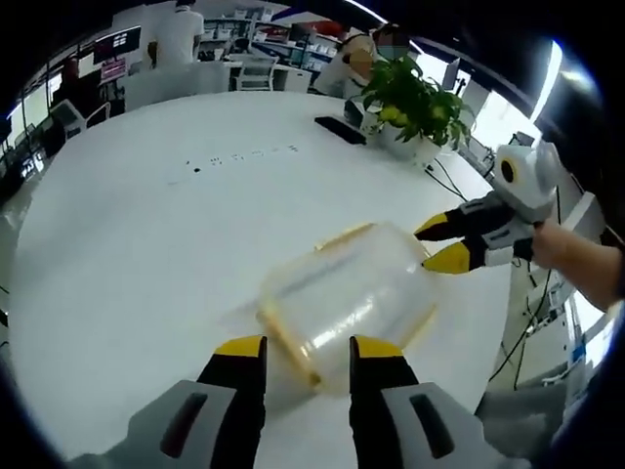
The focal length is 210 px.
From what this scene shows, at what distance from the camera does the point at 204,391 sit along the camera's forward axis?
5.0 centimetres

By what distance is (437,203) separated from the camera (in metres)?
0.464

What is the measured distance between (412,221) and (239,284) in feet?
1.087

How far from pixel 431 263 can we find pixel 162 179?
38.6cm

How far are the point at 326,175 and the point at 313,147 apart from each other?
118mm

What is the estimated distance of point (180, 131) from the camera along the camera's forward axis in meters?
0.369

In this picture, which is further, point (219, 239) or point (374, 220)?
point (374, 220)

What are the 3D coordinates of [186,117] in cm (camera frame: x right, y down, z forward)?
(-34.1, -34.5, 42.2)

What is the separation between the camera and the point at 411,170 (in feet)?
1.794

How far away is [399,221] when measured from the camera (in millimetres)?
355

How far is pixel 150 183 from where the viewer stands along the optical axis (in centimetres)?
25.2

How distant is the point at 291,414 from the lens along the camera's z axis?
138 millimetres

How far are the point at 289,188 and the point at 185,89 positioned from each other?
75.3cm

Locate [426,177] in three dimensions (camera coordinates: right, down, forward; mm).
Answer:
(374, -206, 559)

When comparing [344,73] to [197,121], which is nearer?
[197,121]

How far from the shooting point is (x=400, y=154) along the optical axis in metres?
0.559

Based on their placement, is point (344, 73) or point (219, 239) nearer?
point (219, 239)
